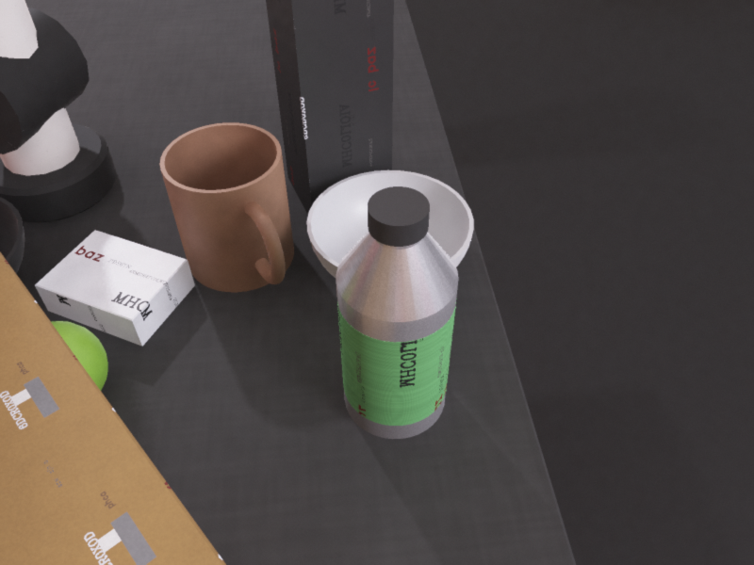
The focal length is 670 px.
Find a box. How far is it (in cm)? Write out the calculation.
Pixel: (117, 286)
Edge pixels: (59, 263), (175, 307)
Span in pixels = sqrt((175 - 59)**2 + (307 - 263)**2) = 124 px
Actual span ~ 8.9 cm
Depth = focal length * actual span / span in pixels = 670 * 8.9 / 124 = 48.1 cm
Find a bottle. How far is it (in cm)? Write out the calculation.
Pixel: (396, 318)
Edge pixels: (338, 312), (454, 312)
Span in pixels = 454 - 338 = 116 px
Actual span ~ 6.1 cm
Depth = focal length * actual span / span in pixels = 670 * 6.1 / 116 = 35.2 cm
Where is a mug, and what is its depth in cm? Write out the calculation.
Pixel: (234, 212)
Edge pixels: (214, 125), (247, 290)
Span in pixels = sqrt((247 - 214)**2 + (290 - 125)**2) = 168 px
Actual span ~ 12.3 cm
Depth = focal length * actual span / span in pixels = 670 * 12.3 / 168 = 49.1 cm
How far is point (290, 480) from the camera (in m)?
0.395
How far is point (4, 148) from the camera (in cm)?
51.0
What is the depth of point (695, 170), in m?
1.644
